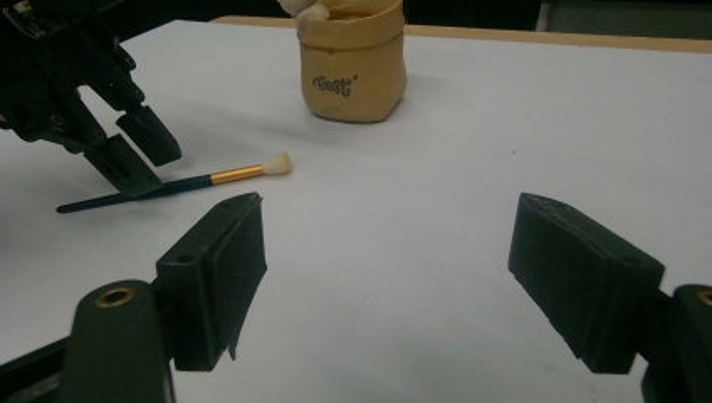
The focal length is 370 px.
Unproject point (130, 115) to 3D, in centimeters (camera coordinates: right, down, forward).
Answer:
(-14.6, -5.6, 23.5)

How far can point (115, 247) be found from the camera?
0.705 ft

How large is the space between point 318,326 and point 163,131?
0.175 meters

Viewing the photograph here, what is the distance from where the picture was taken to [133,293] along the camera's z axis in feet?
0.206

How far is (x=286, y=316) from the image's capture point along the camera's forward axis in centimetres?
16.7

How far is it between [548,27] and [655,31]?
34.4 centimetres

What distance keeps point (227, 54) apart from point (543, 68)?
0.355m

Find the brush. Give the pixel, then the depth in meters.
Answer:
[180,187], 0.246 meters

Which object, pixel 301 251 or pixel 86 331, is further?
pixel 301 251

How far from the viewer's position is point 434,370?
141 millimetres

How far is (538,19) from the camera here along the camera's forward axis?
4.690ft

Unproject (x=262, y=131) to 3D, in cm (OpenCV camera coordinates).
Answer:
(-7.5, -5.6, 29.6)

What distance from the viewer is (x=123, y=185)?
224mm

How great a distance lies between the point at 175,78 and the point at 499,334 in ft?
1.371

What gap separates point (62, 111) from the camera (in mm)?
192

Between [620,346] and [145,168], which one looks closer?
[620,346]

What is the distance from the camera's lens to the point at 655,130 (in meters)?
0.233

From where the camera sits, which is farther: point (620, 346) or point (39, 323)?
point (39, 323)
